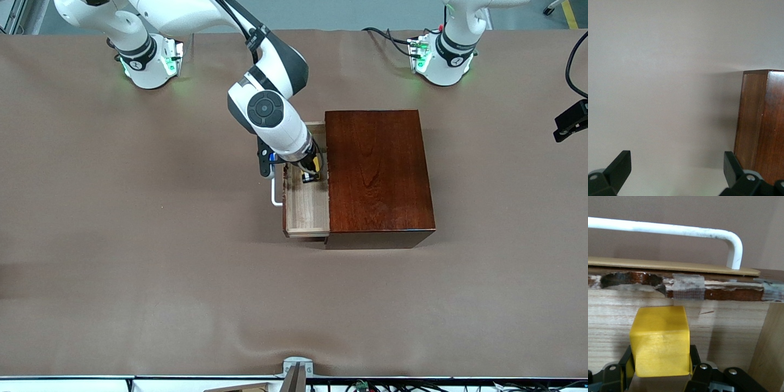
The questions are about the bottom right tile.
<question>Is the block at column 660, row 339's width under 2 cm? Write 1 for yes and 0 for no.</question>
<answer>0</answer>
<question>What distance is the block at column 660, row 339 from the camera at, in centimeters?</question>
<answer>12.7 cm</answer>
